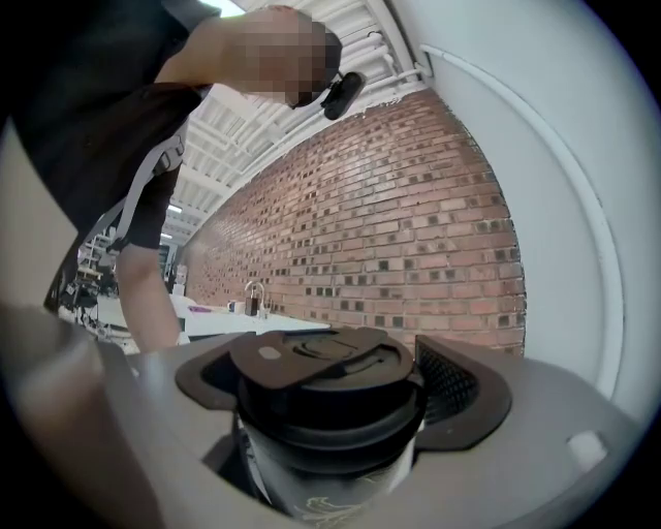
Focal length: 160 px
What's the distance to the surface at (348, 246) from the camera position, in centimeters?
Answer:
78.9cm
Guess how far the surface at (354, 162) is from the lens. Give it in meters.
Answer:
0.894m
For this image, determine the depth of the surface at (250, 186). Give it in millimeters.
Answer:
1769mm
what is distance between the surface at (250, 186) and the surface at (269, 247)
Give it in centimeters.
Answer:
120.0cm
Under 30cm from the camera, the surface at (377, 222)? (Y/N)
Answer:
N
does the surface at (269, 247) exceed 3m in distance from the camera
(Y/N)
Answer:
N
